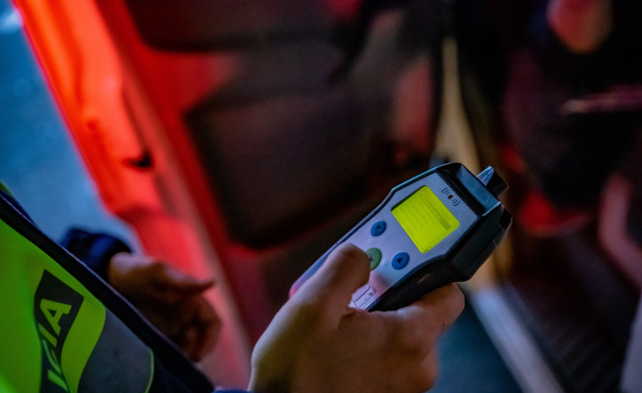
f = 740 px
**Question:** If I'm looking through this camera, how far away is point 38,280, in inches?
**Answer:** around 17.0 inches

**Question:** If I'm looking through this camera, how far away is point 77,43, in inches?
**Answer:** around 23.2 inches

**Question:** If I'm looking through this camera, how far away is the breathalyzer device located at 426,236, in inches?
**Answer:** around 16.8 inches

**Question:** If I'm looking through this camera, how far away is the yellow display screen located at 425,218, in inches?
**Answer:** around 17.2 inches

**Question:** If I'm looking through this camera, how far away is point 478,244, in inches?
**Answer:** around 15.8 inches

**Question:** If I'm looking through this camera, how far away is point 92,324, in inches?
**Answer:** around 17.8 inches

